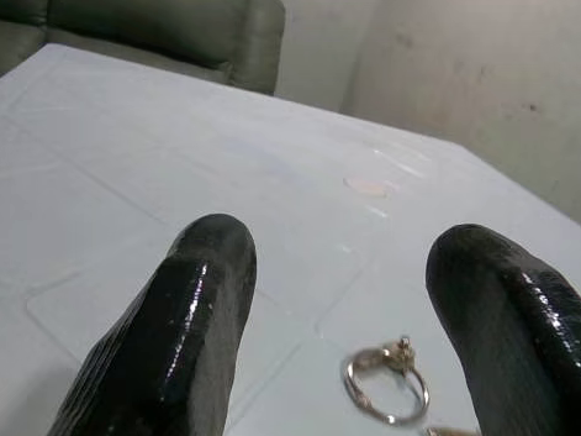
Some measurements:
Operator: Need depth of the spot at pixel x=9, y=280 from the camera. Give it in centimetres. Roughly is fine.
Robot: 23 cm
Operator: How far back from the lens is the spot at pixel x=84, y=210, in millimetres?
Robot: 312 mm
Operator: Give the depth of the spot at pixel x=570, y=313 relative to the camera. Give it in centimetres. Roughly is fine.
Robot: 7 cm
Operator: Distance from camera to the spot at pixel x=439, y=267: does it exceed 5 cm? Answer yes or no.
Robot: yes
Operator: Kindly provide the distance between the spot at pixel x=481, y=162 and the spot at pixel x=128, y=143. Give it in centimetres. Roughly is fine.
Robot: 65 cm
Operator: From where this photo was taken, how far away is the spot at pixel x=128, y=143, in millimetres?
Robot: 444 mm
